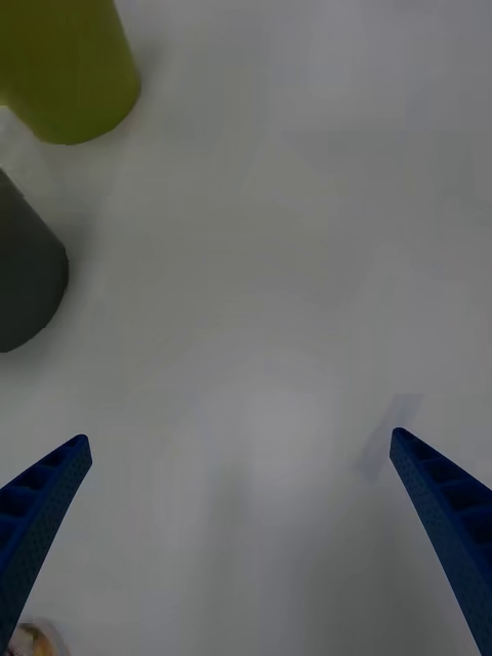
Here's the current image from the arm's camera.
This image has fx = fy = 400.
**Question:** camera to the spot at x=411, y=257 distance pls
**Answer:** Around 36.7 centimeters

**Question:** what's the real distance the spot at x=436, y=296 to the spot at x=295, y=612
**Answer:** Around 27.3 centimeters

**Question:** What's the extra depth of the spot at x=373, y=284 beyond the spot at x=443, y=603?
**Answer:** Around 8.9 centimeters

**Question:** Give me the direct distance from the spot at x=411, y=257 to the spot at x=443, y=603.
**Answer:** Around 27.1 centimeters

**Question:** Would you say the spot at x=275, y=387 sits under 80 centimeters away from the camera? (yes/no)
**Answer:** Yes

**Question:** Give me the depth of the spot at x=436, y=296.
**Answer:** Around 35.1 centimeters

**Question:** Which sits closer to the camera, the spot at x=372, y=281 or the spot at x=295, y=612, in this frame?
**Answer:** The spot at x=295, y=612

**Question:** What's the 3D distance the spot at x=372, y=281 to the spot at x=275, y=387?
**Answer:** Around 13.1 centimeters

